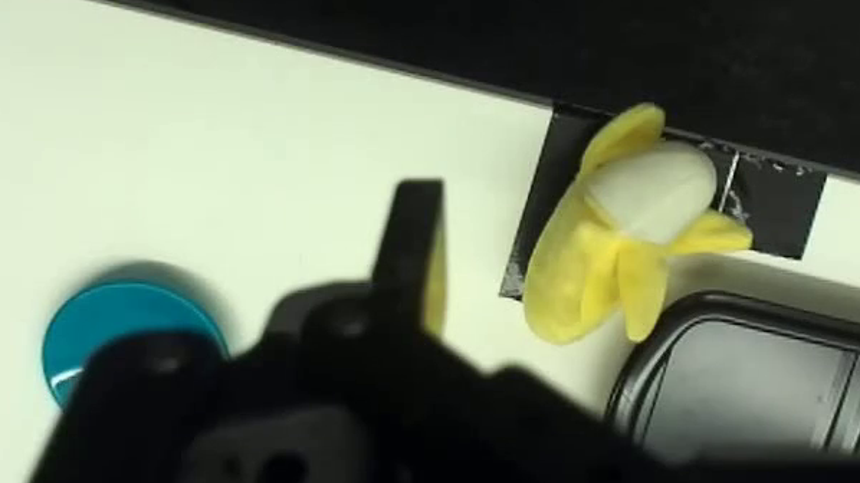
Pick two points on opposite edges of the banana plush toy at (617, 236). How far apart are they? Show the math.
Actual size ≈ 11.7 cm
Endpoints: (525, 315), (709, 160)
Apparent size = √((709 - 525)² + (315 - 160)²) = 241 px
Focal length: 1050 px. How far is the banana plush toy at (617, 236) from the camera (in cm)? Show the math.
Distance from the camera = focal length · actual size / apparent size = 1050 · 11.7 / 241 = 51.0 cm
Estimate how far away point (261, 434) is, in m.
0.112
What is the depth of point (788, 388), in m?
0.578
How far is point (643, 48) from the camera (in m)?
1.339
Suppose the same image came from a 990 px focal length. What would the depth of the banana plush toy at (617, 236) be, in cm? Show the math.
Distance from the camera = focal length · actual size / apparent size = 990 · 11.7 / 241 = 48.1 cm
